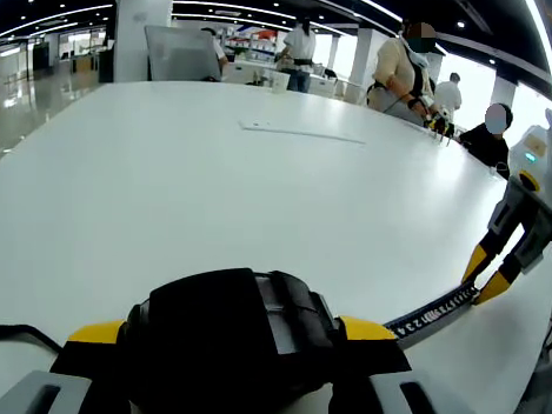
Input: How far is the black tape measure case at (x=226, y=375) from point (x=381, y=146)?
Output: 67 cm.
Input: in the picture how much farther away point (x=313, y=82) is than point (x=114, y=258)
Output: 295 cm.
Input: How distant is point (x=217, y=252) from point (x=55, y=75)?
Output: 620 cm.
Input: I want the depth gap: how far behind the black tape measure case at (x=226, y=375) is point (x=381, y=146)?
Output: 56 cm.
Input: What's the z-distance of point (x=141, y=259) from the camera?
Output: 17 cm.
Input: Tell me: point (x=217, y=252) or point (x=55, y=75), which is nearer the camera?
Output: Point (x=217, y=252).
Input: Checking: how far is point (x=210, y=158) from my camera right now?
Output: 34 cm.
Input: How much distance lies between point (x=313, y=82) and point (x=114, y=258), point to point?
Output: 349 cm.
